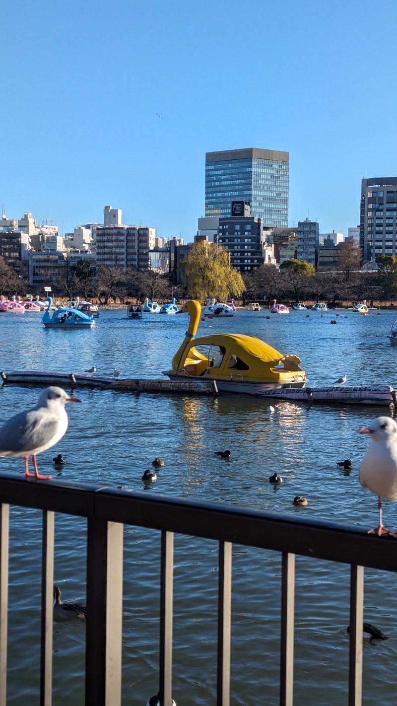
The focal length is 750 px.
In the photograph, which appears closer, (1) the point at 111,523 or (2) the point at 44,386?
(1) the point at 111,523

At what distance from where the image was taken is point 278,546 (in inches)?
89.7

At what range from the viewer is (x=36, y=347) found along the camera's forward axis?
42.6 meters

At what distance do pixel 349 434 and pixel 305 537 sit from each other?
46.5ft

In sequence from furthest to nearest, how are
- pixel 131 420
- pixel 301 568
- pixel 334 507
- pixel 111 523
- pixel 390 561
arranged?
pixel 131 420 > pixel 334 507 > pixel 301 568 > pixel 111 523 > pixel 390 561

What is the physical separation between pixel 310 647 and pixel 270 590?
4.04ft

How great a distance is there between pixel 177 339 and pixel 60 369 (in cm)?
2111

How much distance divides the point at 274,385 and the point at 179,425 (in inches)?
183

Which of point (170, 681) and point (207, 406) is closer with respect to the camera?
point (170, 681)

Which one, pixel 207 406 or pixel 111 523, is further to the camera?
pixel 207 406

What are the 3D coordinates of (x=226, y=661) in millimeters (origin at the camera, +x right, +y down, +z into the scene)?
(93, 1037, 2508)

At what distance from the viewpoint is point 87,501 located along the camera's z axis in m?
2.56

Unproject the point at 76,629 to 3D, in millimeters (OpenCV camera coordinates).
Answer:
(-1126, 2541, 6863)

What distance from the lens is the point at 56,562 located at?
27.8ft

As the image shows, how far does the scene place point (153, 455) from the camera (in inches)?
547

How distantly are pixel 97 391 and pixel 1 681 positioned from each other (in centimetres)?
1994

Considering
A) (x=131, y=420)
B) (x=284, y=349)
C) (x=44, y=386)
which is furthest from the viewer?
(x=284, y=349)

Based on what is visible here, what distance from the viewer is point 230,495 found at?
1095 centimetres

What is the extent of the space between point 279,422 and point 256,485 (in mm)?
6135

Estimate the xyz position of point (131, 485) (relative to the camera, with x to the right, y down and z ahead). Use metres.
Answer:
(-1.03, 2.03, 11.46)

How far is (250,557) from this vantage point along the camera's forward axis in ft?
28.9

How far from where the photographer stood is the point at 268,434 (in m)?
16.1

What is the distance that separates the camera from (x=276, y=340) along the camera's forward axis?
167ft
